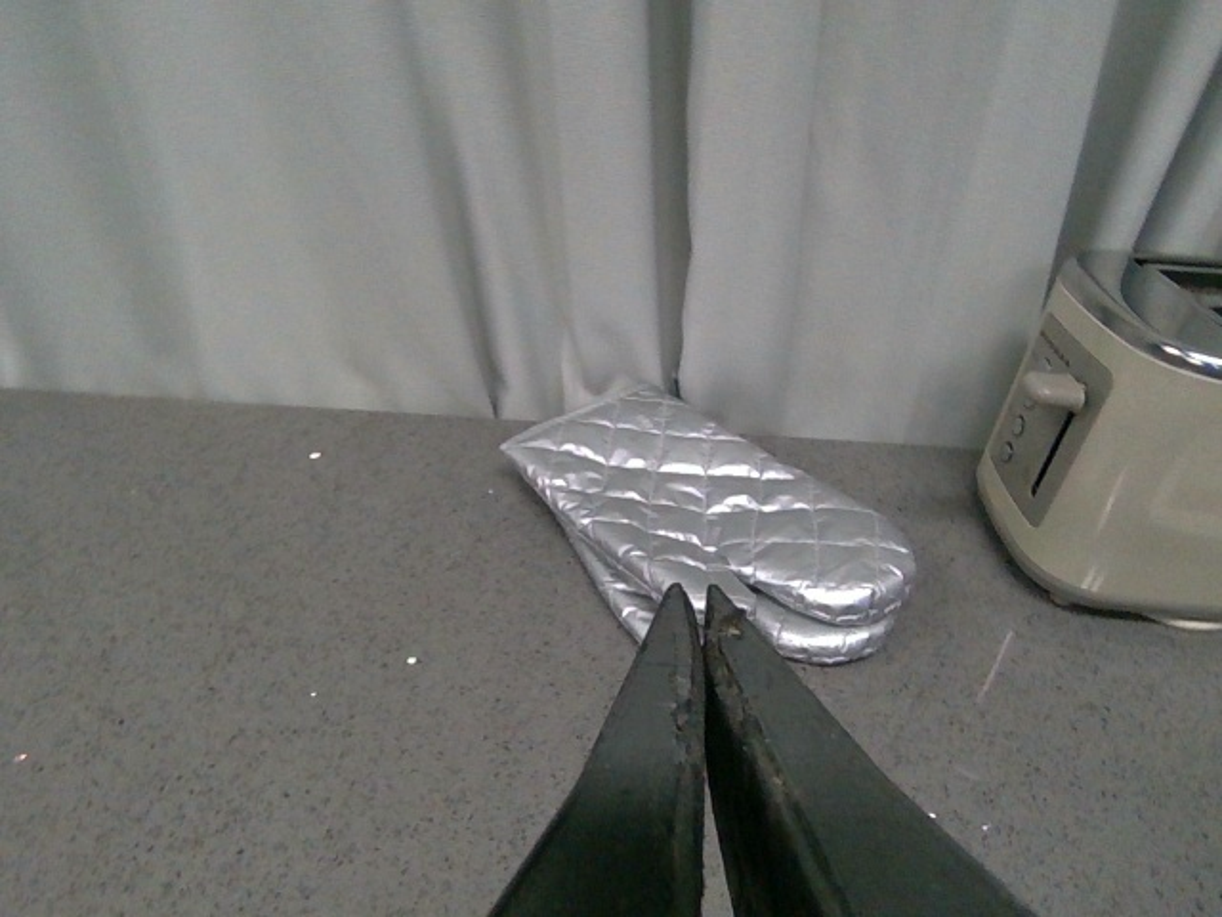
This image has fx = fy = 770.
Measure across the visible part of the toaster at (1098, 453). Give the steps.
True size ≈ 22.1 cm
Endpoints: (1098, 253), (1098, 608)
Size in the image = 608 − 253 = 355 px
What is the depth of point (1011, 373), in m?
0.58
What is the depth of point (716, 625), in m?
0.09
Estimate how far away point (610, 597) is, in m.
0.46
